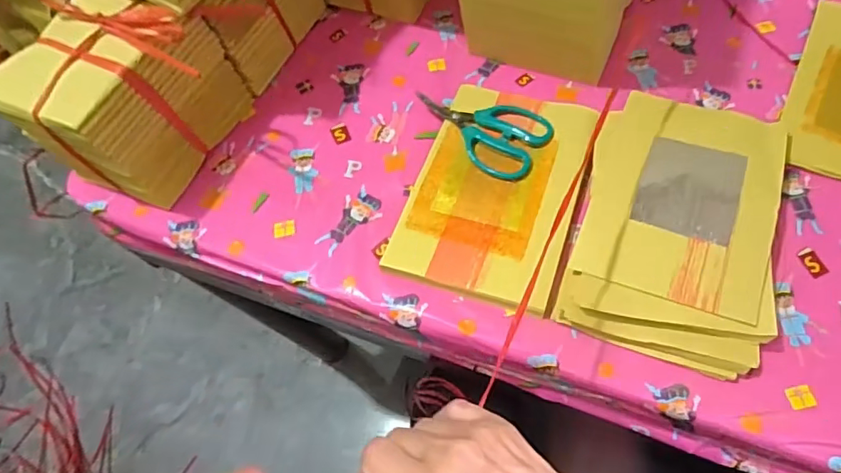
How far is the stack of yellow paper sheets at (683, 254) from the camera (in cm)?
51.3
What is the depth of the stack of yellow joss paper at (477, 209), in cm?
55.3
